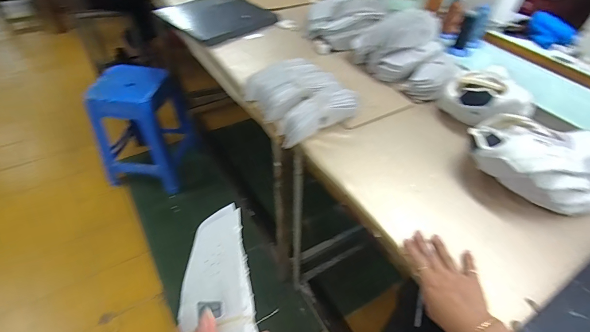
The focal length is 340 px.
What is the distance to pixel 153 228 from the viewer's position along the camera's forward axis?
4.839 ft

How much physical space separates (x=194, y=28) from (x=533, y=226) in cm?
100.8

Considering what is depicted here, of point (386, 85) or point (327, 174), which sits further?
point (386, 85)

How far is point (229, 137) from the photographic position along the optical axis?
1.789 meters

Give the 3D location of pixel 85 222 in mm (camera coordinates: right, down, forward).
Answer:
(-906, 244, 1456)

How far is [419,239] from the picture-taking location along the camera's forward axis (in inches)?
21.31

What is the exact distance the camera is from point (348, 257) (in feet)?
4.121

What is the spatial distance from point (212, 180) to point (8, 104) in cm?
151.3

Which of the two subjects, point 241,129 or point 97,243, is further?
point 241,129

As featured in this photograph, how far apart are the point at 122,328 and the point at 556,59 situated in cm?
157.0

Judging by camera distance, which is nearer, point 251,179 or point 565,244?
point 565,244

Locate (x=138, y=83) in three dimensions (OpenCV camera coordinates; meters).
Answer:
(-0.629, -0.334, 1.357)

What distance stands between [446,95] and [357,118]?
0.208 m

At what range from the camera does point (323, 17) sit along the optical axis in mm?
1035

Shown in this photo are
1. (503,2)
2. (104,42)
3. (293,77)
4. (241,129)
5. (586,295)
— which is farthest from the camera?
(104,42)

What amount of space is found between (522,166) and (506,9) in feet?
2.515

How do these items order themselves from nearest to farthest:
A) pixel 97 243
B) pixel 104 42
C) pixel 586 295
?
1. pixel 586 295
2. pixel 97 243
3. pixel 104 42

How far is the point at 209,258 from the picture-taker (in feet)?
1.045

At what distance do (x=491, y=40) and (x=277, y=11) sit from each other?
666mm

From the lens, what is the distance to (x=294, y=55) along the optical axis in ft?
3.419

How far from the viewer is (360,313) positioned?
1168 millimetres

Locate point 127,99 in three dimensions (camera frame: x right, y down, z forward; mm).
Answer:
(-625, -249, 1257)

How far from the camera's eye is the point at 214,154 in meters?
1.572
